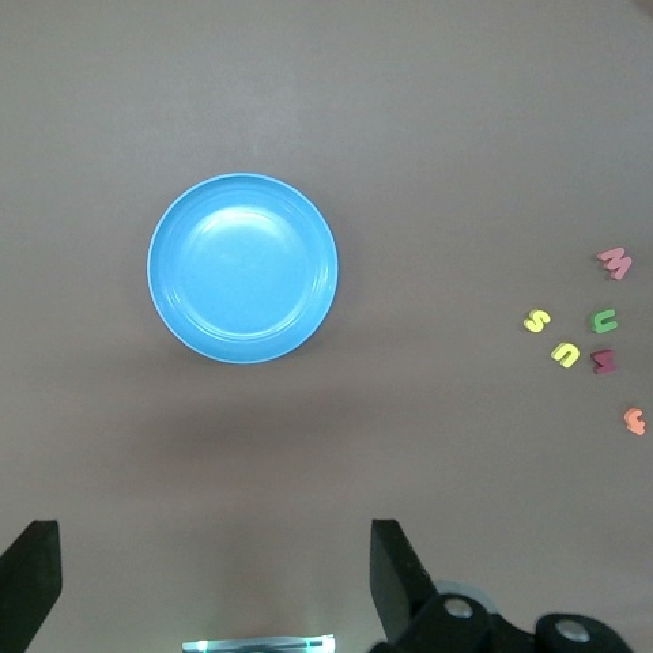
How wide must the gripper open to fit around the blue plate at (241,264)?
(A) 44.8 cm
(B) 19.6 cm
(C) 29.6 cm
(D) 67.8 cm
B
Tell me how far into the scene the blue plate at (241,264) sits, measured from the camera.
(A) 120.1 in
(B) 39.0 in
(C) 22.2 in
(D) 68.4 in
C
